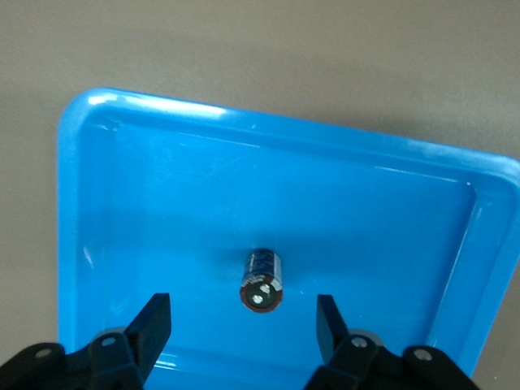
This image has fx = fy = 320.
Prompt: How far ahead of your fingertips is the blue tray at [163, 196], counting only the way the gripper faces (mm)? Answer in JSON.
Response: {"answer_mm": 88}

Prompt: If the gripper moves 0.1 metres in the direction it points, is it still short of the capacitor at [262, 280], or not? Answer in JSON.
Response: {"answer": false}

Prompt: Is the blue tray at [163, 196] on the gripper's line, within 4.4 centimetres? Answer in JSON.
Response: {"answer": false}

